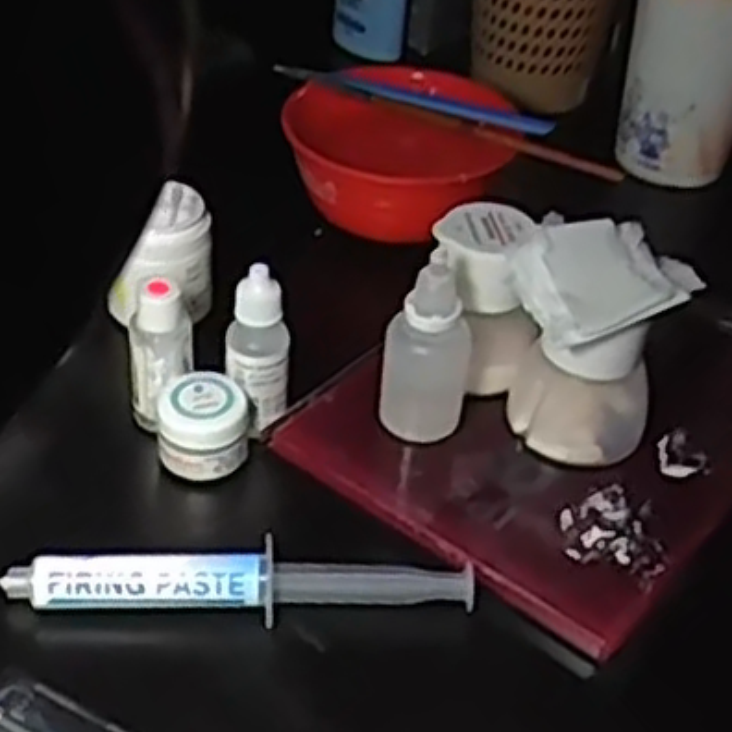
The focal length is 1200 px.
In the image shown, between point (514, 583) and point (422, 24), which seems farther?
point (422, 24)

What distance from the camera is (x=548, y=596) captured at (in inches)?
15.85

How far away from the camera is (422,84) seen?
1.880ft

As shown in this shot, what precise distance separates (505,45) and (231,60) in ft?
0.539

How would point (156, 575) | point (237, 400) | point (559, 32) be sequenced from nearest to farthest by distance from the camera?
point (156, 575), point (237, 400), point (559, 32)

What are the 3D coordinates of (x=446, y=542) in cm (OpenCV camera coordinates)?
(2.7, 5.9, 40.9)

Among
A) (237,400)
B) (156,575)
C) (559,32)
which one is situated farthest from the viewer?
(559,32)

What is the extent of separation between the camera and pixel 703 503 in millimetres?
437

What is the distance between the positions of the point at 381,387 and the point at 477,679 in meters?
0.111

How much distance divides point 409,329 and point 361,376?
0.128 ft

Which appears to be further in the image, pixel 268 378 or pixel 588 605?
pixel 268 378

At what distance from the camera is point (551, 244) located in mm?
418

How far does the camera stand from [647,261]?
428 mm

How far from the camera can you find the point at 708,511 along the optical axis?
1.427 ft

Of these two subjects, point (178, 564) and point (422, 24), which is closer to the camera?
point (178, 564)

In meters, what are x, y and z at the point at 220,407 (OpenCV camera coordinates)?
(-0.052, 0.015, 0.429)

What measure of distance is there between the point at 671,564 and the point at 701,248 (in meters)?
0.261

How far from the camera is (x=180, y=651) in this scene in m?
0.383

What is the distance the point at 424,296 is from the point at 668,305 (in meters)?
0.082

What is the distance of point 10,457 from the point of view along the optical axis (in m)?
0.468

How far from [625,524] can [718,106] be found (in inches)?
10.47

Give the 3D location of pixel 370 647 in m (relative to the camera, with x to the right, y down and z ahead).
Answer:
(0.001, 0.091, 0.392)

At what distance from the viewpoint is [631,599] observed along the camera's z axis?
399 mm
